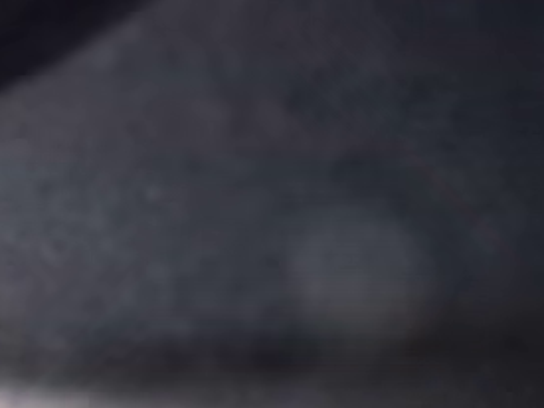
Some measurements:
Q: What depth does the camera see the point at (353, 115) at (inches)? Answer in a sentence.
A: In this image, the depth of the point at (353, 115) is roughly 2.6 inches.
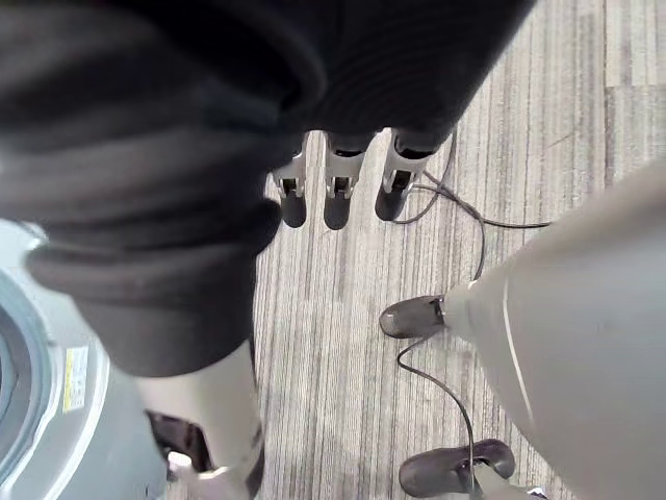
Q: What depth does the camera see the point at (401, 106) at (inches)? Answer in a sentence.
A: In this image, the depth of the point at (401, 106) is roughly 2.9 inches.
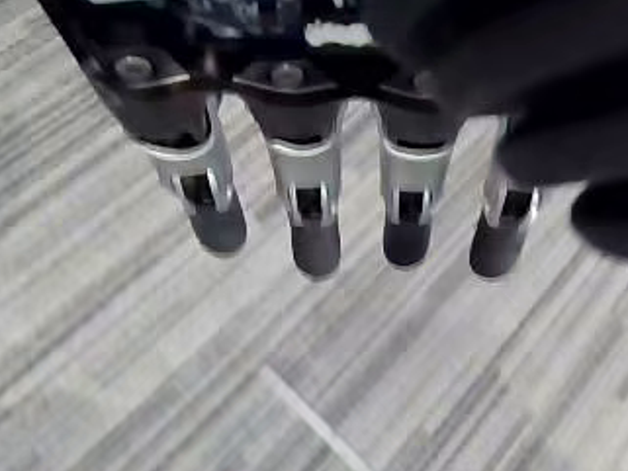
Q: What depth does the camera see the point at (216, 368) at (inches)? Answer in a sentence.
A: In this image, the depth of the point at (216, 368) is roughly 24.1 inches.
